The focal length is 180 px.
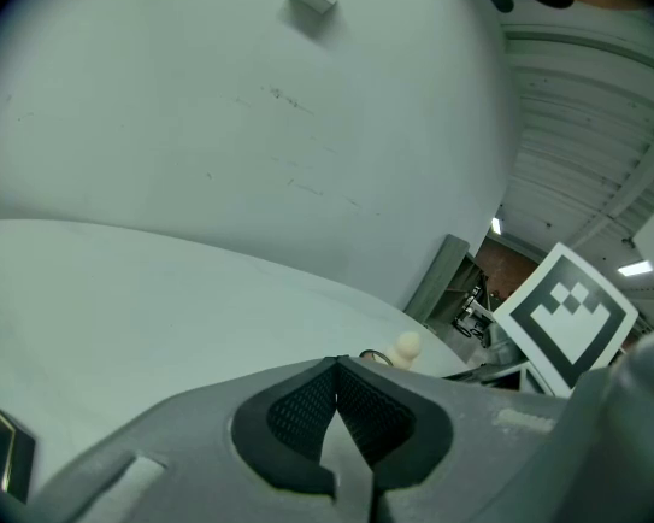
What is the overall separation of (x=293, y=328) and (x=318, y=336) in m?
0.04

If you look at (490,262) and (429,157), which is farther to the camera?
(490,262)

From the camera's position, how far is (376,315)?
0.35 metres

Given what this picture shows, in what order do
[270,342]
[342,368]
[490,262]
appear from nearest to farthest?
[342,368], [270,342], [490,262]

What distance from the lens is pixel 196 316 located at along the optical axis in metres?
0.18

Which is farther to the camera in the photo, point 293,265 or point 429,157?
point 429,157

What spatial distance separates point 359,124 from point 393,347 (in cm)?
48.3

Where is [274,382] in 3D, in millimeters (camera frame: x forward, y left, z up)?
(68, 24, -52)

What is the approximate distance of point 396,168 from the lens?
1.656 feet

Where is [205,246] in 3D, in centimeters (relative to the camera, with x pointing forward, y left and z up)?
(32.3, 23.8, 3.1)

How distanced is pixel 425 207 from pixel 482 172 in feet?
2.14

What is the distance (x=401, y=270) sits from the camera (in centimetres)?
78.0

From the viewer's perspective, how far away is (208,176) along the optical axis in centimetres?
29.3

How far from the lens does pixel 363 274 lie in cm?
64.6

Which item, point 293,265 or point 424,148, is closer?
point 293,265

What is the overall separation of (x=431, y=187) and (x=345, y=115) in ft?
1.53

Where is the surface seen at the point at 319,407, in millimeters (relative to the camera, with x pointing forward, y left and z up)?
(81, 5, -78)

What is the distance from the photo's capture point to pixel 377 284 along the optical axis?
730 millimetres

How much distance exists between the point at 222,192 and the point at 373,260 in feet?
1.69

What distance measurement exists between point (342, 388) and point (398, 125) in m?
0.61

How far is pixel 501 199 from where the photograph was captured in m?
1.28

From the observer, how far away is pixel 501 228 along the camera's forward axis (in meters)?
3.70

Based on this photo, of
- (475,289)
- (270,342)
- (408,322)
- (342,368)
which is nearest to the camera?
(342,368)
